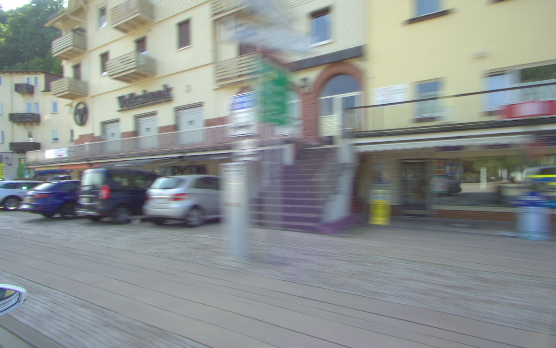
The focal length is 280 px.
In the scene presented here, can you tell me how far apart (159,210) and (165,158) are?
641 cm

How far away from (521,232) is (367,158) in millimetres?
5434

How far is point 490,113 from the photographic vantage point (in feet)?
31.9

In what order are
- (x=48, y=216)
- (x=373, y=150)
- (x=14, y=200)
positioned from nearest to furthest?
1. (x=373, y=150)
2. (x=48, y=216)
3. (x=14, y=200)

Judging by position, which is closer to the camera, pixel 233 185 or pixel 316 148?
pixel 233 185

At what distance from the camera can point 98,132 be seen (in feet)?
71.3

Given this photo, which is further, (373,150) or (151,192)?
(373,150)

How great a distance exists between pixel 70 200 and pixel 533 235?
14.7 m

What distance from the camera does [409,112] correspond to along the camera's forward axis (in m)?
11.1

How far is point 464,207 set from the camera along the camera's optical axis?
10.2 meters

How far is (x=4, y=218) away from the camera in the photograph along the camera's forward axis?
10.8 m

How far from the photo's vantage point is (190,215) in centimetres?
841

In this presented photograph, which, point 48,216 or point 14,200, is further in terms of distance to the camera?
point 14,200

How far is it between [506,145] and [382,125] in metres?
4.07

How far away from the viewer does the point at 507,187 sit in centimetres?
1004

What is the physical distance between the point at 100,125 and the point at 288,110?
21.6m

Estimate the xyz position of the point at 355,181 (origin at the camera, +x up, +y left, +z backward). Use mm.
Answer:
(-77, -3360, -12352)

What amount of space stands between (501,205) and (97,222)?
1388 centimetres

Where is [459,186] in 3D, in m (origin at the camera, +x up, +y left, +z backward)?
(-0.24, -6.98, -10.95)

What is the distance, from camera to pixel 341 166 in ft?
27.6

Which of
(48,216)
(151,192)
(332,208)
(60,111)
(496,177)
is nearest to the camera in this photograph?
(332,208)

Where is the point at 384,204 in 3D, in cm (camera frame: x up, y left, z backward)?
(-80, -354, -953)

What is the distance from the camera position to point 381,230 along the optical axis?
813cm
